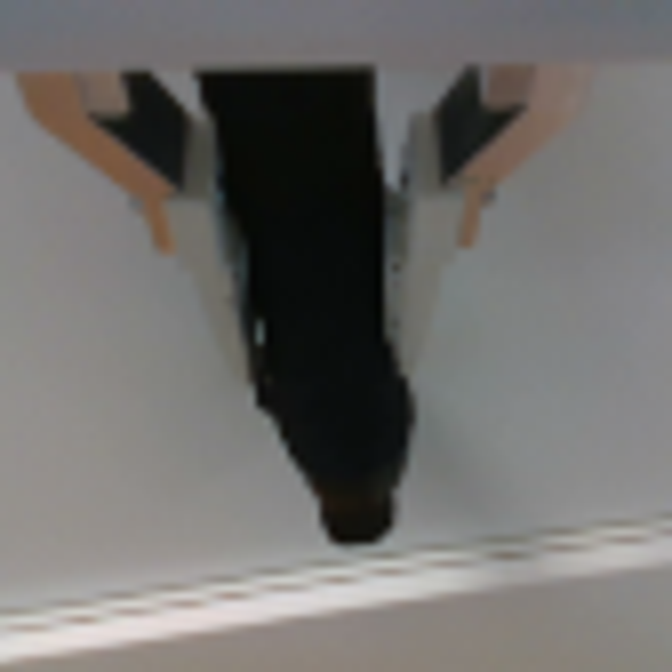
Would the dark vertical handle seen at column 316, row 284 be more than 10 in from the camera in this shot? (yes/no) No.
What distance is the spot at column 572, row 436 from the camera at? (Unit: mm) ~438 mm.
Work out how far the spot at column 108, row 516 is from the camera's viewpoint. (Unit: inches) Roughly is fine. ~16 in.
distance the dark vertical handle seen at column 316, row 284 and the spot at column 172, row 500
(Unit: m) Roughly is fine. ~0.26 m.
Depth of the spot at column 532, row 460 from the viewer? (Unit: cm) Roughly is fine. ~44 cm.
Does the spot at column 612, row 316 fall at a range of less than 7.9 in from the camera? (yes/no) No.
